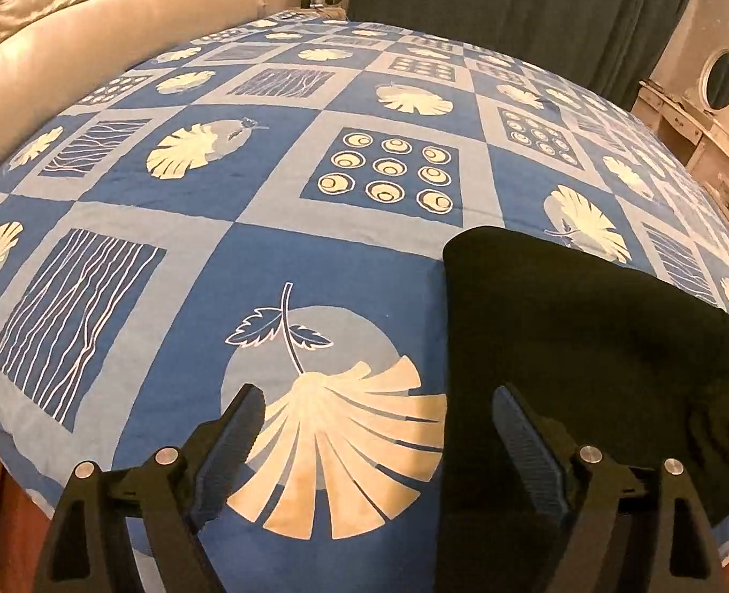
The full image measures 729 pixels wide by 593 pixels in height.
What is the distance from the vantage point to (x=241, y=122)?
365 mm

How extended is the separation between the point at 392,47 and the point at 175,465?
102.1 centimetres

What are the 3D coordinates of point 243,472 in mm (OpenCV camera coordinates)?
(-63, 89, 143)

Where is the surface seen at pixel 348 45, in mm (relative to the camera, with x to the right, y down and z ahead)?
(-54, -695, 714)

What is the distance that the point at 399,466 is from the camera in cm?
15.4

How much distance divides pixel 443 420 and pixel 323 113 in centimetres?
39.8

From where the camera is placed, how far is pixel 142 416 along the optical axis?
0.151 meters

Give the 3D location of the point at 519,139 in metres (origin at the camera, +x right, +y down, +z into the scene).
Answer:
(0.239, -0.247, 0.429)

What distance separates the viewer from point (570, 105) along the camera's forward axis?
0.695m

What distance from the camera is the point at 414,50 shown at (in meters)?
0.753

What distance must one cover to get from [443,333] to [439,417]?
0.187 ft

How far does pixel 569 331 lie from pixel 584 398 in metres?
0.037

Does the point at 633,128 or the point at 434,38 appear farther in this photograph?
the point at 434,38

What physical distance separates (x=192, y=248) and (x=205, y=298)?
0.174 feet

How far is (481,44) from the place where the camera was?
78.83 inches

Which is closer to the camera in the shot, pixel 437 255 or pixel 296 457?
pixel 296 457

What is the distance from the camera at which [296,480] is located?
0.145 m

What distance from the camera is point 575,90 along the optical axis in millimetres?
932

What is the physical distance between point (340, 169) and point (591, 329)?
0.263 meters

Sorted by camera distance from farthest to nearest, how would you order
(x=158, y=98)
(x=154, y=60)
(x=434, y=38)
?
1. (x=434, y=38)
2. (x=154, y=60)
3. (x=158, y=98)

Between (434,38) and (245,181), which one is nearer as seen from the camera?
(245,181)

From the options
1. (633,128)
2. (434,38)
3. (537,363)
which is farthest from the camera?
(434,38)

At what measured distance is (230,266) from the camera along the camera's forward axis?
8.81 inches
